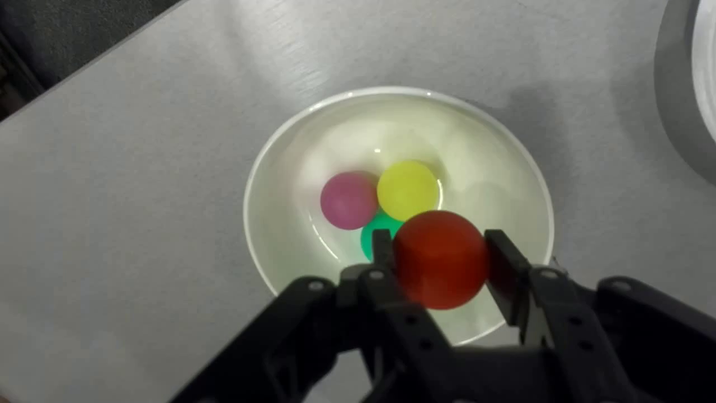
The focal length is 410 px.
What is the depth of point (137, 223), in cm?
36.7
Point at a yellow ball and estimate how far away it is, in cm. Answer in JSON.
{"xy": [408, 190], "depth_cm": 26.2}
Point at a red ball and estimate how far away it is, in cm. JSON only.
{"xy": [441, 263], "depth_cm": 15.0}
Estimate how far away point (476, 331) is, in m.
0.26
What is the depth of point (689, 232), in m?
0.29
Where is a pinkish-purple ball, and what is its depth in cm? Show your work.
Pixel: (349, 200)
Edge pixels: (347, 171), (350, 230)
Apparent size = √((350 - 347)² + (230 - 171)²) = 59 px
Real size ≈ 3.9 cm
Depth = focal length · real size / apparent size = 410 · 3.9 / 59 = 27.1 cm
